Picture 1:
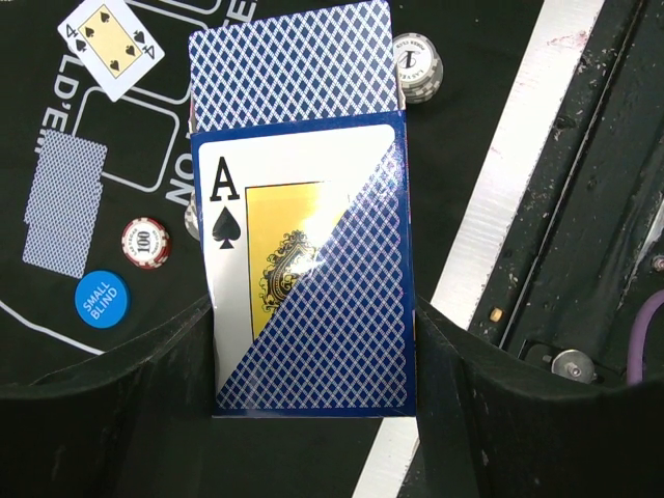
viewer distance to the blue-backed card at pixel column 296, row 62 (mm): 119
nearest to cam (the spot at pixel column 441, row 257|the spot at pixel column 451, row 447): spot at pixel column 451, row 447
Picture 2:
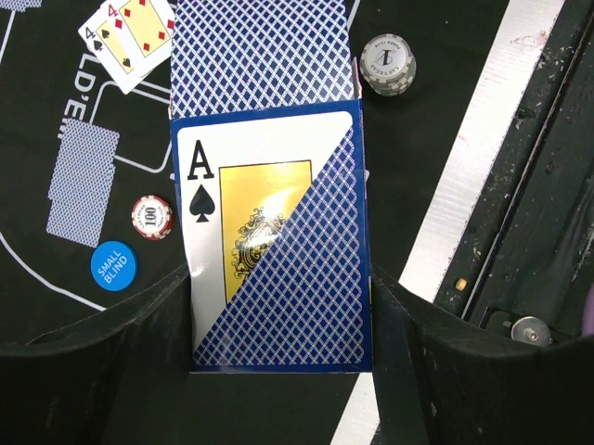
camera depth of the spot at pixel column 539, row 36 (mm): 301
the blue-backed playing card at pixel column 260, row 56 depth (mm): 121
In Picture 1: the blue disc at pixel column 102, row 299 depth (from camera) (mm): 355
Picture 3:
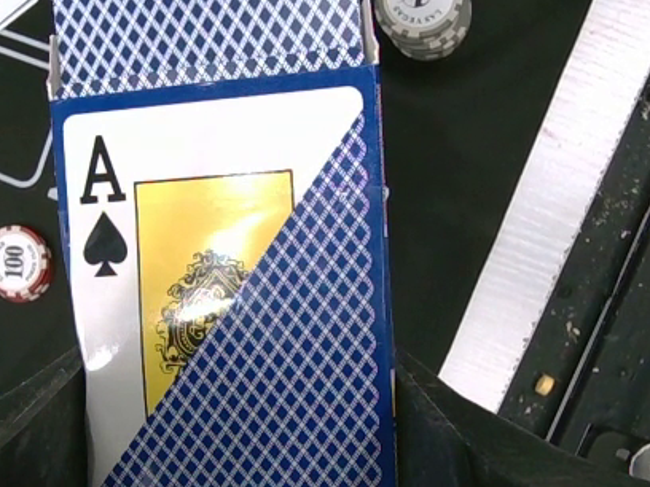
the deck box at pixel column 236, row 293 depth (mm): 117
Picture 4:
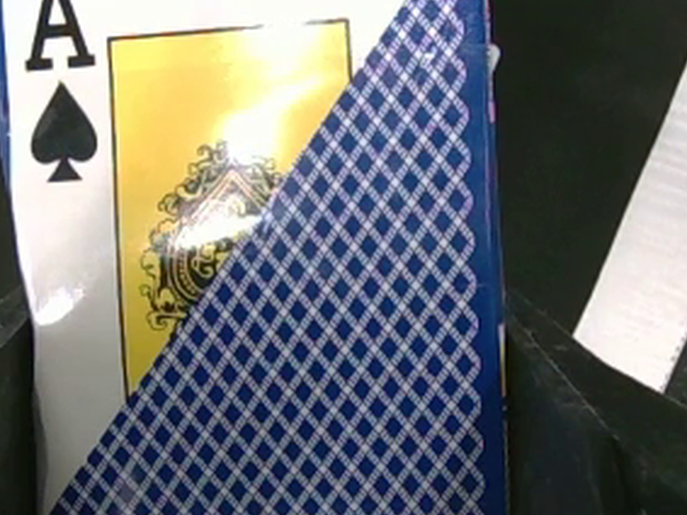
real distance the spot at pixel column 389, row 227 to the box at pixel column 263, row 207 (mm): 16
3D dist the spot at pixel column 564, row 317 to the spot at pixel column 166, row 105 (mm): 235
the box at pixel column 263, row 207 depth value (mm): 119
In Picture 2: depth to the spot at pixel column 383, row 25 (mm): 320
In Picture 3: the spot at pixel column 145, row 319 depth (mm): 117
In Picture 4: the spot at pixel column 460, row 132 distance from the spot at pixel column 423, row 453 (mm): 41
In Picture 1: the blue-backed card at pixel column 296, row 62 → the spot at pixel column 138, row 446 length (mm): 106
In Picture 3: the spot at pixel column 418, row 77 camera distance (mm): 334
